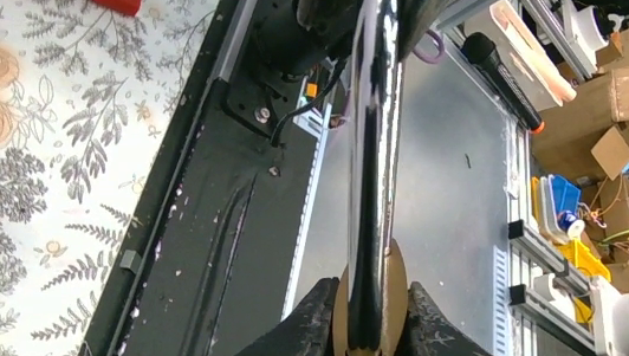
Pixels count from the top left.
In this photo, of the point at <565, 143> and the point at <128, 129>, the one closer to the camera is the point at <128, 129>.
The point at <585, 137> sits 283.7 cm from the camera.
Measured from the camera, the farther of the point at <57, 348> and the point at <232, 13> is the point at <232, 13>.
